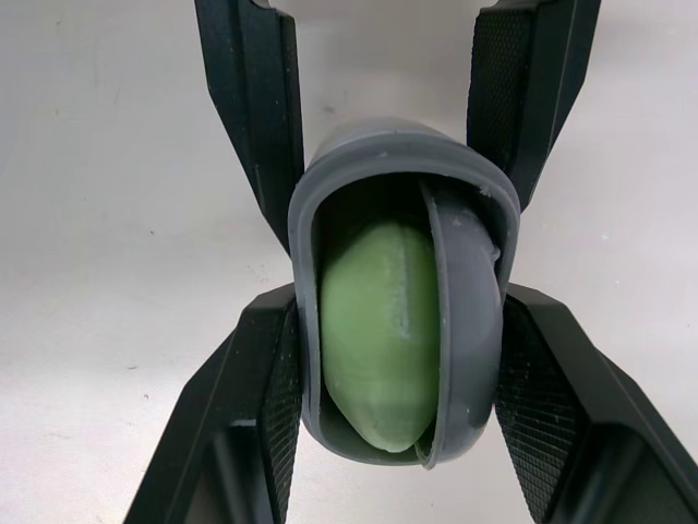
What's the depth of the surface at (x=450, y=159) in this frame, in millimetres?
Approx. 67 mm.
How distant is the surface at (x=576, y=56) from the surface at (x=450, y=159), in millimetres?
Approx. 38 mm.
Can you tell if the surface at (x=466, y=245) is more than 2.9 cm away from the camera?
Yes.
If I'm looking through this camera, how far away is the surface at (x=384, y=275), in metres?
Approx. 0.066 m.
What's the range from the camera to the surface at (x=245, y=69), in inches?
Approx. 3.0 in.
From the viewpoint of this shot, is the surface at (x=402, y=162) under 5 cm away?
No.
